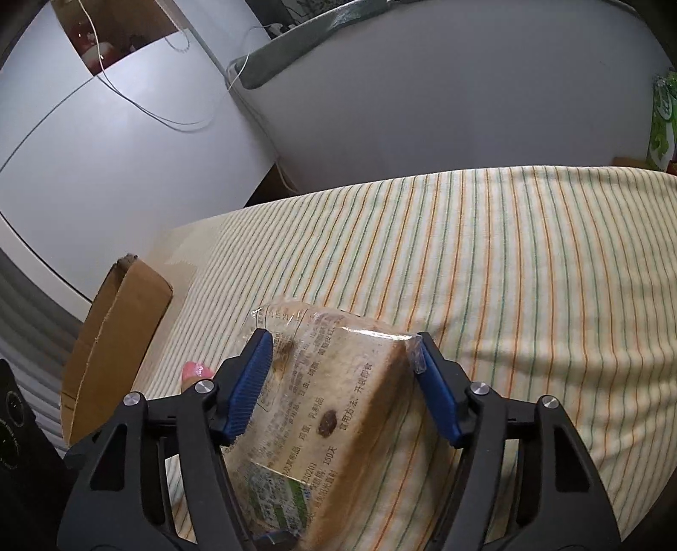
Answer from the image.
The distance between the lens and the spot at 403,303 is 0.126 m.
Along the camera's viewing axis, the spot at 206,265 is 0.247 m out.
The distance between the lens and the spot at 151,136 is 0.377 m.
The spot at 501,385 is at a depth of 0.083 m.
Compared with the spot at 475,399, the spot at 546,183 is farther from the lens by 0.052 m.
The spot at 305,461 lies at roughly 0.081 m from the camera.
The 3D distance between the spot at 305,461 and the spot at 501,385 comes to 0.081 m.
